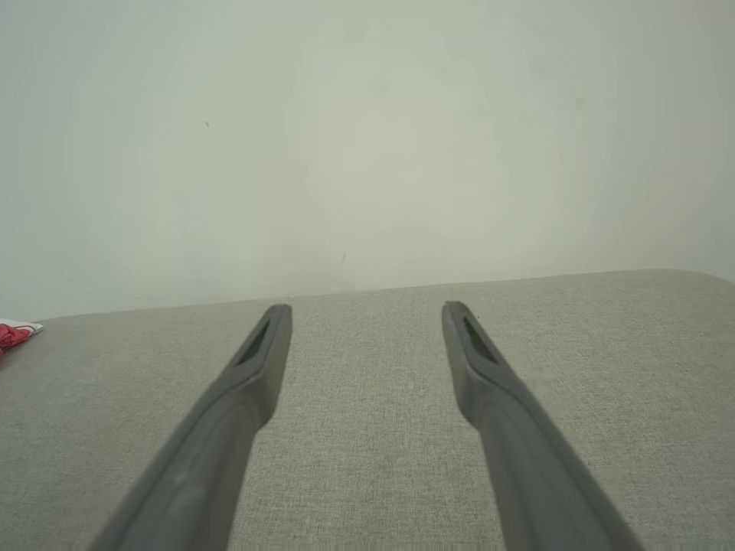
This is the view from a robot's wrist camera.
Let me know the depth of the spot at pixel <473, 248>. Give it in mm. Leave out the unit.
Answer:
642
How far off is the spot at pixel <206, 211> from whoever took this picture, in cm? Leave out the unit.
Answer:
67
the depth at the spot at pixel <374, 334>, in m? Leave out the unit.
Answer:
0.38
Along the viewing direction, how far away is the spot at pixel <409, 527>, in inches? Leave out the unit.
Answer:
8
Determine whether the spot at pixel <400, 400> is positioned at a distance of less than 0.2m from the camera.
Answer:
No.
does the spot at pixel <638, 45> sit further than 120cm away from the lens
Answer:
No.
